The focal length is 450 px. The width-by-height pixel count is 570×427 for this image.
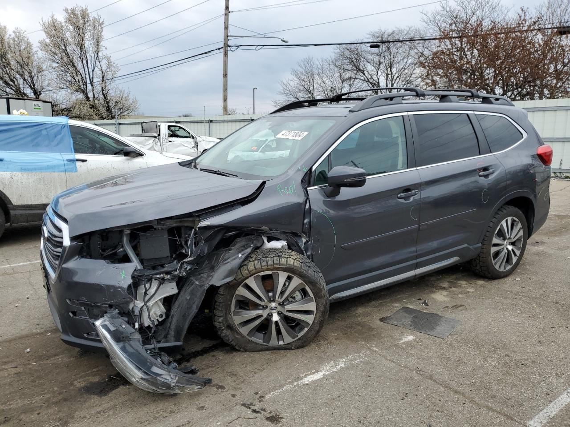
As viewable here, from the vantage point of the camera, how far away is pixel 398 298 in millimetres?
4375

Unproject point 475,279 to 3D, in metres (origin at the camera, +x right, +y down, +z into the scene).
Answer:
(2.07, 0.72, 4.89)

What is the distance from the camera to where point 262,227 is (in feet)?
10.3

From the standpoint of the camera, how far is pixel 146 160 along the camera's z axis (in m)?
7.30

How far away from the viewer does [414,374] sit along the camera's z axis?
9.93 ft

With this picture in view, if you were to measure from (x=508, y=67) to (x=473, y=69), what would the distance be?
1.87 metres

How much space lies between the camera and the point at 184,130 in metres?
16.9

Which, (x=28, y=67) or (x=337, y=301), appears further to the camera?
(x=28, y=67)

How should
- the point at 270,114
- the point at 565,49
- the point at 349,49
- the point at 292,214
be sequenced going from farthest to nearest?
1. the point at 349,49
2. the point at 565,49
3. the point at 270,114
4. the point at 292,214

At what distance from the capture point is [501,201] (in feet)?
14.8

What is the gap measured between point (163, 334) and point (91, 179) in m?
4.71

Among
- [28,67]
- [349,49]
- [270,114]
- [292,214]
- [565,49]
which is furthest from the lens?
[349,49]

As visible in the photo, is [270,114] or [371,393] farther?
[270,114]

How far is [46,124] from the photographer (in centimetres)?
670

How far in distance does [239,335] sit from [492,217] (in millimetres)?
2863

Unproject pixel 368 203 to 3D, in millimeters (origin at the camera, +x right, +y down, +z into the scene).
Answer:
(658, -83, 3566)

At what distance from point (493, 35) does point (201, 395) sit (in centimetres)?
2622

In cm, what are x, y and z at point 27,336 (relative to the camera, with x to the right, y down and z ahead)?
(-209, 100, 365)

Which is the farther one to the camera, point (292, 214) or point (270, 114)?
point (270, 114)

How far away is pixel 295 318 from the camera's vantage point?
3.22 m

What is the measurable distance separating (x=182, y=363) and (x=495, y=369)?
216 centimetres

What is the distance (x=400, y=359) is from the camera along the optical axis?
3219 mm

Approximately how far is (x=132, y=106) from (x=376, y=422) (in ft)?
132
